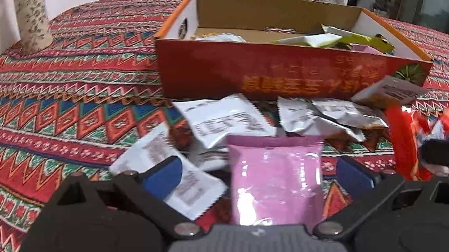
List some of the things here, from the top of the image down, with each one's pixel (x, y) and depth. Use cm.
- white packet: [322, 40]; 25.0 cm
- white packet: [390, 90]; 22.6 cm
- white packet: [346, 113]; 22.1 cm
- white packet: [298, 116]; 23.2 cm
- white packet: [210, 122]; 19.4 cm
- white packet: [206, 160]; 16.7 cm
- pink snack packet: [275, 181]; 15.9 cm
- white packet: [197, 190]; 15.5 cm

